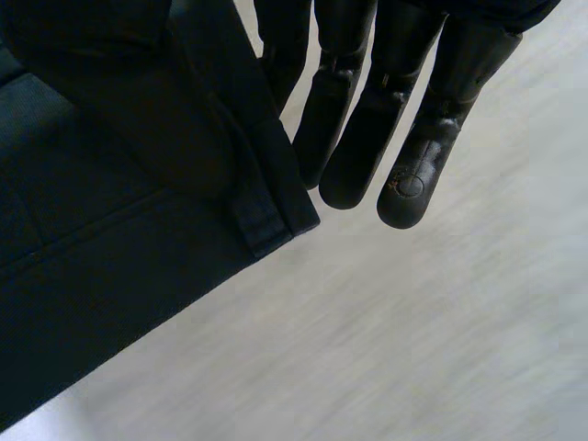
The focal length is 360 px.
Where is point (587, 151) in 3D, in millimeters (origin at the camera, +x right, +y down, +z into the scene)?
(441, -99, 533)

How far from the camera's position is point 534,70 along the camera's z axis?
22.00 inches

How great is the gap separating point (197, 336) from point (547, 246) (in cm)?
51.0

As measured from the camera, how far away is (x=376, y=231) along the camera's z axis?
523 mm

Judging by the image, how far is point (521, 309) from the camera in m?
0.496

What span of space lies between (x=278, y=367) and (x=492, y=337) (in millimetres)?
295

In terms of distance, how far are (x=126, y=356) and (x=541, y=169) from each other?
2.146ft

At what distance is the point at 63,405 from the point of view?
48.5 cm

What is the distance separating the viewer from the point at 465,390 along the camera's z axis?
47.8 centimetres

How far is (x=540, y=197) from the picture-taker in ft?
1.718

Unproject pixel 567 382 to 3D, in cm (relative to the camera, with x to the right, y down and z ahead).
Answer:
(36.7, 21.9, 47.6)

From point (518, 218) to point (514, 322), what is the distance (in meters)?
0.148

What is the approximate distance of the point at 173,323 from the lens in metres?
0.504

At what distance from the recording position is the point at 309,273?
1.686ft
